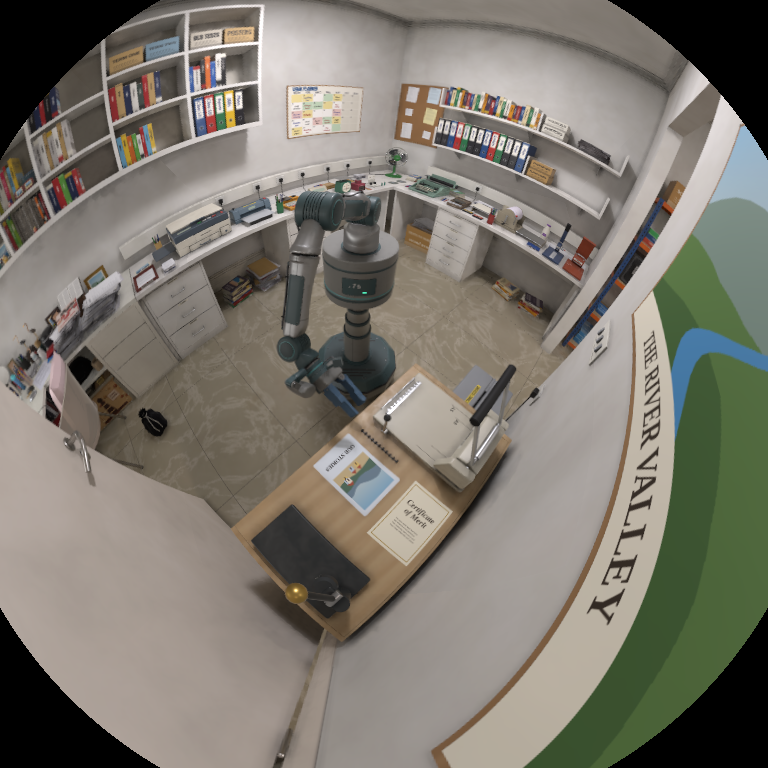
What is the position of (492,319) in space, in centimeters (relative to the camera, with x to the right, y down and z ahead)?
(104.1, -61.9, 237.8)

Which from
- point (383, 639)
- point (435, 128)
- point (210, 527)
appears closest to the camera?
point (383, 639)

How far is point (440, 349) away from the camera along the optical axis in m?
2.094

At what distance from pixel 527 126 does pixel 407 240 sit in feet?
6.359

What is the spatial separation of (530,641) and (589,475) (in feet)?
0.824

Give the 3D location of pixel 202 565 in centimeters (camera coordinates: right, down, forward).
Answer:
(-61.8, 61.8, 61.4)

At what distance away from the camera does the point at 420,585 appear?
541mm

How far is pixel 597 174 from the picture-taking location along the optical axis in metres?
1.308

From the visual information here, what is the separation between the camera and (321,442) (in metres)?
1.598

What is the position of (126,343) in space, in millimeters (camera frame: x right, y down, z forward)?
(-1814, -285, 1251)

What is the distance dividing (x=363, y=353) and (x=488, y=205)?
2.165m

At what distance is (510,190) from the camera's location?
2046 millimetres

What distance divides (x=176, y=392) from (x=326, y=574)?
1.863 m

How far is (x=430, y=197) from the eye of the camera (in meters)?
2.200

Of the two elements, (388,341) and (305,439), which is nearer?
(305,439)

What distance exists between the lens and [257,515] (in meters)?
0.644

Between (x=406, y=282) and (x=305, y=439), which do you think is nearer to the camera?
(x=305, y=439)

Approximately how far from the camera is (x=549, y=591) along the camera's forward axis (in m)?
0.193

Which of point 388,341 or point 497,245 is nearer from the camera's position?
point 388,341

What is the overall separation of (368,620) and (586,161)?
10.971ft

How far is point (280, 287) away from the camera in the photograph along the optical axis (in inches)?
91.93

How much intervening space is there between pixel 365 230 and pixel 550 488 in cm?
102.4

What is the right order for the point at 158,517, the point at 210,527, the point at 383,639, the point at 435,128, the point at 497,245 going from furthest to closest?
the point at 497,245, the point at 435,128, the point at 210,527, the point at 158,517, the point at 383,639
